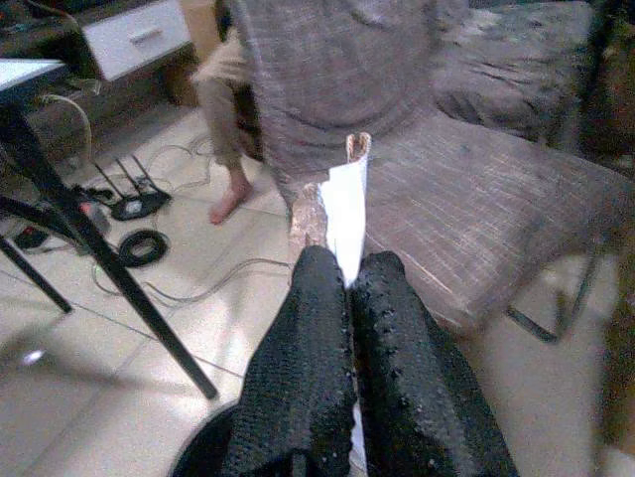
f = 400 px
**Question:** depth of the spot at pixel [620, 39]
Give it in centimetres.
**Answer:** Around 106.3 centimetres.

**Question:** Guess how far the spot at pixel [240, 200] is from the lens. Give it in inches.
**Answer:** The camera is 53.6 inches from the spot at pixel [240, 200].

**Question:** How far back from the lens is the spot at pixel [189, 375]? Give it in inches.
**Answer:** Estimated at 31.1 inches.

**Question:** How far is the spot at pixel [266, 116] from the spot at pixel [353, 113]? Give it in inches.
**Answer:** roughly 6.7 inches

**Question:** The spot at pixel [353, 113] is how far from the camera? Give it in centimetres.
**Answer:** The depth is 74.4 centimetres.

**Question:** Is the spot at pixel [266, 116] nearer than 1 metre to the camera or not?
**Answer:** yep

